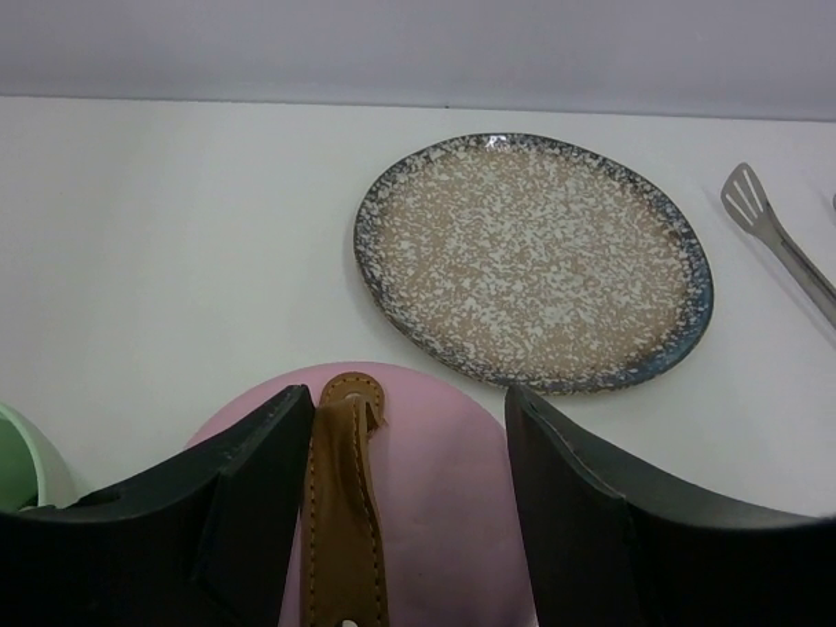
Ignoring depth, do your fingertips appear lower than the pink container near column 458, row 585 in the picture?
no
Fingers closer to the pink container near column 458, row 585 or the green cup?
the pink container
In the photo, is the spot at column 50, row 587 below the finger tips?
yes
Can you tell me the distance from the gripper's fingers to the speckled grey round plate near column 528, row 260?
29.5 cm
